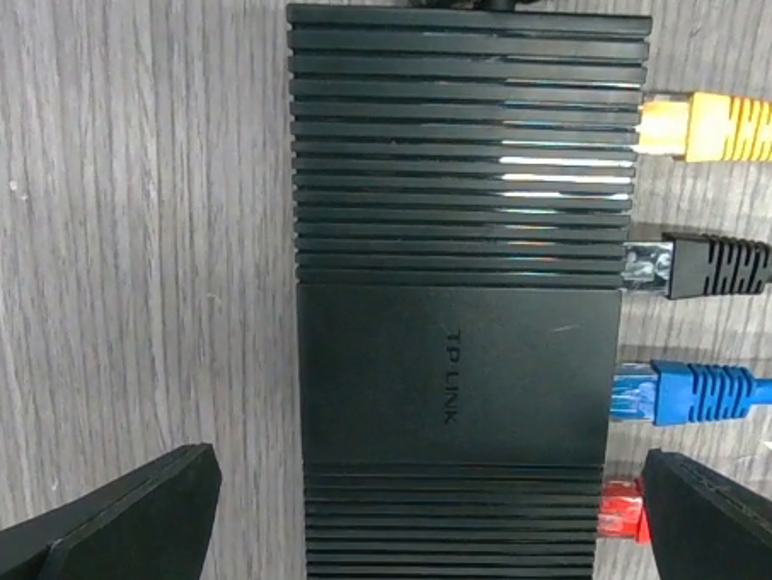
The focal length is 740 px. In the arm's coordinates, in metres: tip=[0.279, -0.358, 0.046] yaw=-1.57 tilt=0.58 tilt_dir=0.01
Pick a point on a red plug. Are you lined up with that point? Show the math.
Red plug: pixel (619, 509)
Going straight down, the gripper lands at: (426, 447)
Offset right in the image ≈ 0.045 m
Offset up in the image ≈ -0.020 m
Image right, in the arm's axes = (cos(yaw), sin(yaw)) = (cos(-1.57), sin(-1.57)) = (0.001, -1.000)
Image up, in the arm's axes = (-sin(yaw), cos(yaw)) = (1.000, 0.001)
Move = offset right × image right + offset up × image up = 0.045 × (0.001, -1.000) + (-0.020) × (1.000, 0.001) = (-0.020, -0.045) m
Goal = tip + move = (0.279, -0.358) + (-0.020, -0.045) = (0.259, -0.403) m
Length of the move = √((-0.020)² + (-0.045)²) = 0.049 m
Lined up (within 0.02 m)? 0.049 ≥ 0.02, so no
